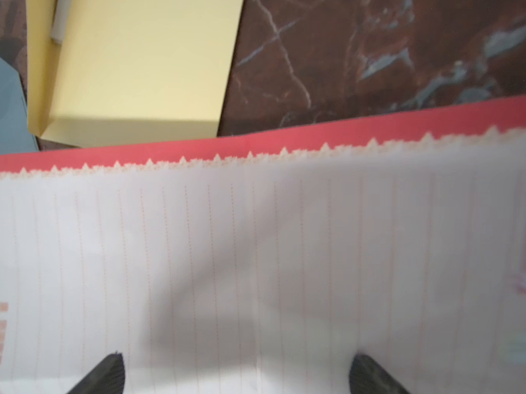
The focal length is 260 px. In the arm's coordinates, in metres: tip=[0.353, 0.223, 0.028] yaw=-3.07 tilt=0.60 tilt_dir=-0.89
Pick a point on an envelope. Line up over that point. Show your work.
Envelope: pixel (131, 83)
Spot straight below the gripper: (248, 351)
Error right in the image ≈ -0.061 m
Error up in the image ≈ 0.113 m
Image right, in the arm's axes = (cos(yaw), sin(yaw)) = (cos(-3.07), sin(-3.07)) = (-0.997, -0.072)
Image up, in the arm's axes = (-sin(yaw), cos(yaw)) = (0.072, -0.997)
Move = error right * image right + error up * image up = -0.061 * (-0.997, -0.072) + 0.113 * (0.072, -0.997) = (0.069, -0.108) m
Goal = tip + move = (0.353, 0.223) + (0.069, -0.108) = (0.422, 0.115) m
Distance to move = sqrt(0.069^2 + (-0.108)^2) = 0.128 m
Lined up to begin with (within 0.02 m)? 0.128 >= 0.02, so no
